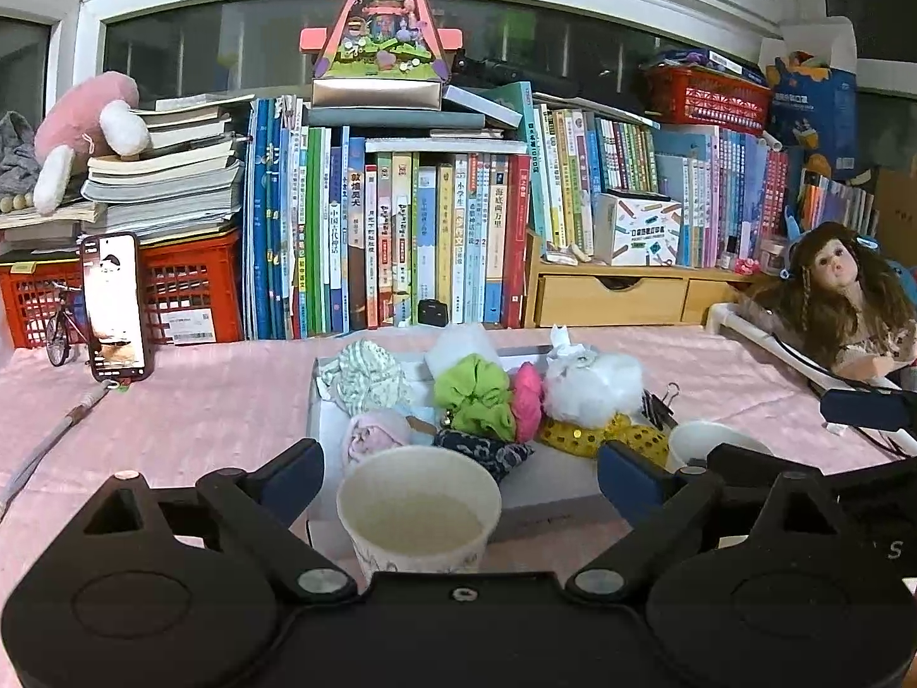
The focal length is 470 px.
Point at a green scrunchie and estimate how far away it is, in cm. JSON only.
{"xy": [472, 389], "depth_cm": 38.2}
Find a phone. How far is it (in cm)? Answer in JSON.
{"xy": [110, 258], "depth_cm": 40.4}
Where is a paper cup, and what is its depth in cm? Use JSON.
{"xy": [419, 509], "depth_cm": 22.7}
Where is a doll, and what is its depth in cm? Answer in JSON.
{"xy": [840, 298], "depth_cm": 45.7}
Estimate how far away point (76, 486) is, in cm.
26.9
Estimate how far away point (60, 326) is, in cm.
43.0
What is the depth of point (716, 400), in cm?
46.8
